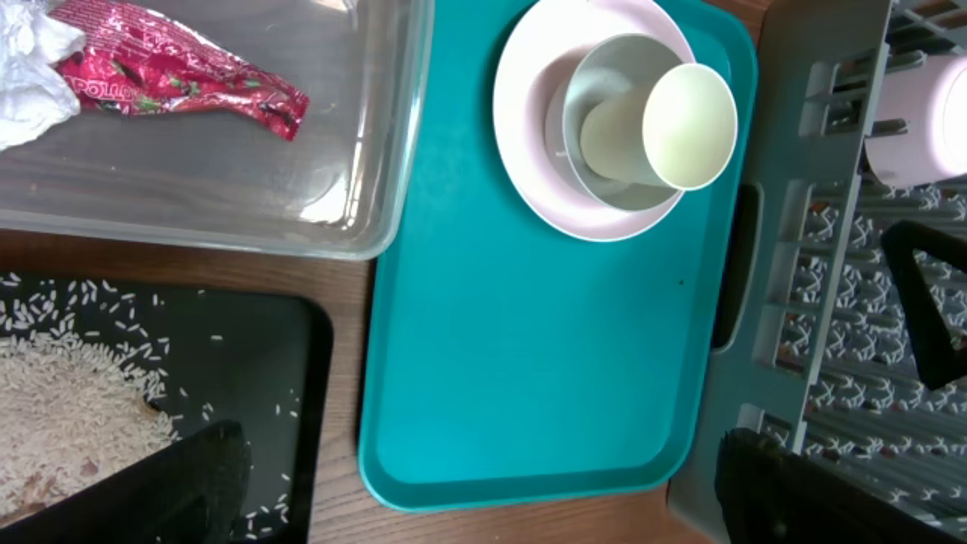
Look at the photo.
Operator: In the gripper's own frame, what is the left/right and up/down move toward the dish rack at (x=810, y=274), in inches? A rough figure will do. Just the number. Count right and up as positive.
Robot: [10, -4]
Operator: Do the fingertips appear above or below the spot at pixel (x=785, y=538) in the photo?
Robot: above
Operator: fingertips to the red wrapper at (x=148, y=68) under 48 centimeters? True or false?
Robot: true
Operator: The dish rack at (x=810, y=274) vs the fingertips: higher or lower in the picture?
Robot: higher
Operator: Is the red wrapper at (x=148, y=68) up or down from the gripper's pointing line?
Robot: up
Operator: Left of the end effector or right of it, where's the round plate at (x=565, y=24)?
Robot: right
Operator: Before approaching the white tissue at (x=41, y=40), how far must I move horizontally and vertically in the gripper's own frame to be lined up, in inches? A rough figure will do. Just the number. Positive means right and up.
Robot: [-8, 3]
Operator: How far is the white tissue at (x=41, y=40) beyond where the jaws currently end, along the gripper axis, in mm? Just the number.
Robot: 164
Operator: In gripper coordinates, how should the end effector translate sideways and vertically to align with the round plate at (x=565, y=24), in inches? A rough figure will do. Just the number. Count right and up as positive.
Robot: [2, 3]
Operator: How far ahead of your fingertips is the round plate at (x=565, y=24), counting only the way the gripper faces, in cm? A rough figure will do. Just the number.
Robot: 33
